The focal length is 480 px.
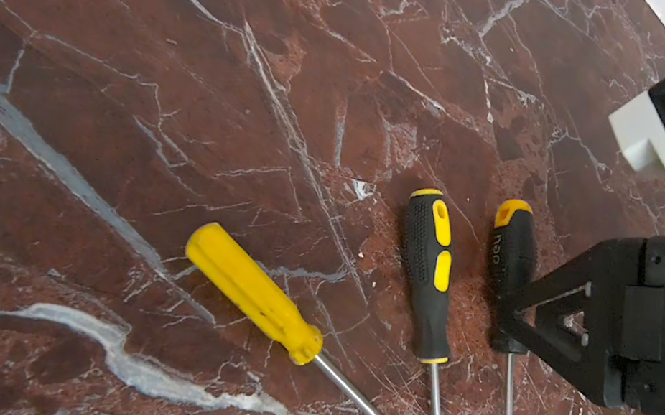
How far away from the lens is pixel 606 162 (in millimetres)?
381

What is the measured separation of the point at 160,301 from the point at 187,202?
4.0 centimetres

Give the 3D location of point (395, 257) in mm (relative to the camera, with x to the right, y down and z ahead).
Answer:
(34, 26, 255)

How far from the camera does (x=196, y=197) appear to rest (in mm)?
212

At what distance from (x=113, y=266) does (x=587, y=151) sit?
34.2 centimetres

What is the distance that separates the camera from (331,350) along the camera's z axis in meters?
0.223

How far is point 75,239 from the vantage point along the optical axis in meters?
0.187

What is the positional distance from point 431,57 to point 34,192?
0.727 feet

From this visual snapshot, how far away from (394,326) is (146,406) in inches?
4.69

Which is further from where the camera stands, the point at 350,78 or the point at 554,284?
the point at 350,78

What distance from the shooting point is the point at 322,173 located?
0.245 meters

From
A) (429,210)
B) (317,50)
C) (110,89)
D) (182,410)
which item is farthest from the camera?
(317,50)

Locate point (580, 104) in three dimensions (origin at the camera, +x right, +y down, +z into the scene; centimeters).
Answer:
(20.0, -7.6, 38.0)

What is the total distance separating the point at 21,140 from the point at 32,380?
7.9 centimetres

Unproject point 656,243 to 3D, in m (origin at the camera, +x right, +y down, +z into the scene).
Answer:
(0.125, 0.013, 0.174)

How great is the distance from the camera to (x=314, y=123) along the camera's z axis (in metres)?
0.251

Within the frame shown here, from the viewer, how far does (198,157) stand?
21.7cm

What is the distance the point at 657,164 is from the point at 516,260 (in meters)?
0.086

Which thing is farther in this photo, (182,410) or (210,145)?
(210,145)

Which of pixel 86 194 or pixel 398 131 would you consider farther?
pixel 398 131

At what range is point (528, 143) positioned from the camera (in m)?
0.334

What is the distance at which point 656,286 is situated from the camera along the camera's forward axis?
0.171m

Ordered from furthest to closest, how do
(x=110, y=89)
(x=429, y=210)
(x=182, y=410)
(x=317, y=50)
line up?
(x=317, y=50), (x=429, y=210), (x=110, y=89), (x=182, y=410)
